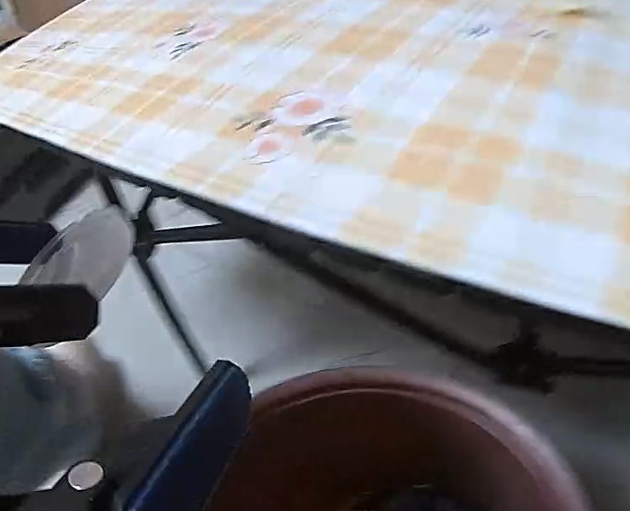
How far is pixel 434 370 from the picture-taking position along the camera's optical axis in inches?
27.84

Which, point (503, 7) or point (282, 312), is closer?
point (503, 7)

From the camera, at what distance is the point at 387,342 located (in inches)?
29.75

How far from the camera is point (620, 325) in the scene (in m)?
0.158

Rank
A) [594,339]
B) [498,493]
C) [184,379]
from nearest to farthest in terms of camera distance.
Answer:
[594,339] < [498,493] < [184,379]

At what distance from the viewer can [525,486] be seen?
0.975 ft

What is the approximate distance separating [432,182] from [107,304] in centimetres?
82.6

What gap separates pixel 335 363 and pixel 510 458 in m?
0.457

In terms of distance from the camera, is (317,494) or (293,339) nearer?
(317,494)

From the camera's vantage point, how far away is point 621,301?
164 millimetres

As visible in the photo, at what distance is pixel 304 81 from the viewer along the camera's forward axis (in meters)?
0.309

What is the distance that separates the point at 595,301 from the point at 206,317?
74.7cm

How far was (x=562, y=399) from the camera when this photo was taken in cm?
63.2

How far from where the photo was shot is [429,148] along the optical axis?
243 millimetres

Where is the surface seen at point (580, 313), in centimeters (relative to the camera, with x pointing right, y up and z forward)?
(9.1, -2.1, 16.5)

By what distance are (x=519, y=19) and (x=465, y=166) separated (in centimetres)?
18.8

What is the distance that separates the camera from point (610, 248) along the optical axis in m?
0.180

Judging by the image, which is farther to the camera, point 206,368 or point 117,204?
point 206,368

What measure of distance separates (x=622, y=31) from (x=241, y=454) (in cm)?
40.9

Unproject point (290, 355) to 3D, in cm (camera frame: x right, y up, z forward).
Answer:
(-4.0, -14.7, 77.4)

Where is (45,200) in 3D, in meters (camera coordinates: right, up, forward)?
(-0.640, 0.110, 1.110)

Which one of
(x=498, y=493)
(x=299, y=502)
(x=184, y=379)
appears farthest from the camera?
(x=184, y=379)

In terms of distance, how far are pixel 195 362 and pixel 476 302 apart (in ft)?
1.868
